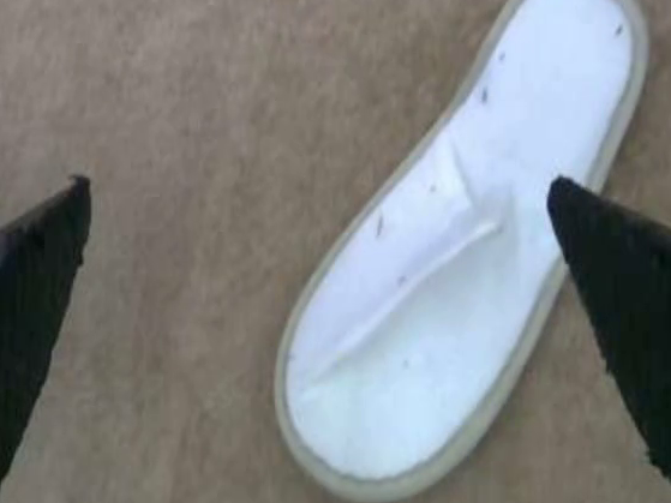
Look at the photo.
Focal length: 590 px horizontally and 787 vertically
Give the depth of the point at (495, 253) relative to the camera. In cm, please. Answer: 31.6 cm
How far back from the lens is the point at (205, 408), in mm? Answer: 347 mm
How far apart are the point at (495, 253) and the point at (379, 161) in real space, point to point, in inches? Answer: 3.5 in
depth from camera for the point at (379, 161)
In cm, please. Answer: 37.1 cm
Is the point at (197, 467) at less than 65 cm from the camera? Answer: Yep
